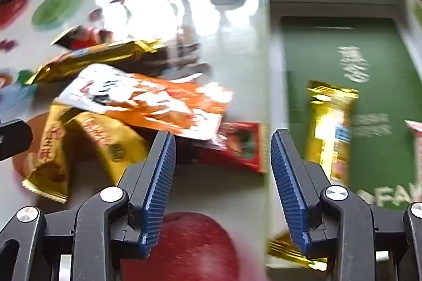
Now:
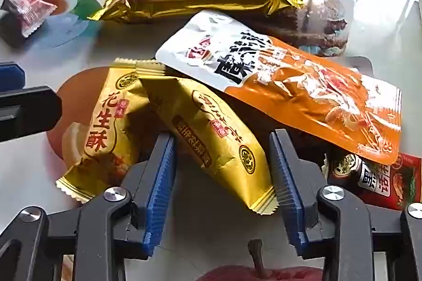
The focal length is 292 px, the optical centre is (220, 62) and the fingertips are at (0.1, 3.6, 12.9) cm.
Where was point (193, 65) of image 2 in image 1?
[78, 100]
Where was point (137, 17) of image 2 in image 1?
[55, 77]
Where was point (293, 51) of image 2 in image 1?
[144, 79]
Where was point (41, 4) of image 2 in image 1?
out of view
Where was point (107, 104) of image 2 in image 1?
[50, 131]
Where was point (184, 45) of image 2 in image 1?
[74, 90]
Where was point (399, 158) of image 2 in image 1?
[234, 125]
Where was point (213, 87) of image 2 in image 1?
[96, 108]
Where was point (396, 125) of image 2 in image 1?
[220, 110]
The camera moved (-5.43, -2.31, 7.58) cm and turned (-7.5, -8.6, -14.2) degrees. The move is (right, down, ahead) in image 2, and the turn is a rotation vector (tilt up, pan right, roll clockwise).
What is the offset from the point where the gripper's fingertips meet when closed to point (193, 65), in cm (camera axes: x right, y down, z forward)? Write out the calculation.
Same point in image 1: (78, 100)
Lens distortion: too large to triangulate
Depth by eye ~ 12.9 cm
Right of the camera = (x - centre x) * depth / focal length = (193 - 220) * 12.9 / 292 = -1.2 cm
Down from the camera = (y - centre y) * depth / focal length = (65 - 62) * 12.9 / 292 = 0.1 cm
From the fingertips = (right, down, depth) - fingertips = (-1.2, 0.1, 12.9) - (0.1, 3.6, 12.9) = (-1.3, -3.5, 0.0) cm
Between the fingers? no
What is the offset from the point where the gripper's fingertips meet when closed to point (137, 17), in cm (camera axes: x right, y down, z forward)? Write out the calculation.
Same point in image 1: (55, 77)
Lens distortion: too large to triangulate
Depth by eye ~ 17.7 cm
Right of the camera ~ -5.2 cm
Down from the camera ~ -2.9 cm
From the fingertips = (right, down, depth) - fingertips = (-5.2, -2.9, 17.7) - (0.1, 3.6, 12.9) = (-5.3, -6.5, 4.8) cm
Between the fingers? no
